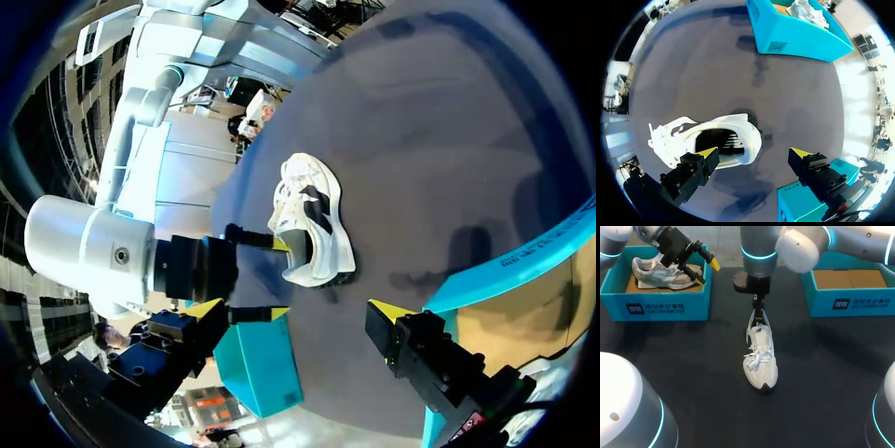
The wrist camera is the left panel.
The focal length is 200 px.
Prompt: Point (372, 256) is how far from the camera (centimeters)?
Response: That's 31.6 centimeters.

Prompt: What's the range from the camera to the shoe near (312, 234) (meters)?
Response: Its depth is about 0.317 meters.

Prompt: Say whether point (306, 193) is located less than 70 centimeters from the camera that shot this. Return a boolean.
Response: True

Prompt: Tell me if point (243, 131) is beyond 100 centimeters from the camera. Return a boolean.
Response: True

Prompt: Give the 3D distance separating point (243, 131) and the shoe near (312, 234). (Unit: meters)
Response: approx 2.678 meters

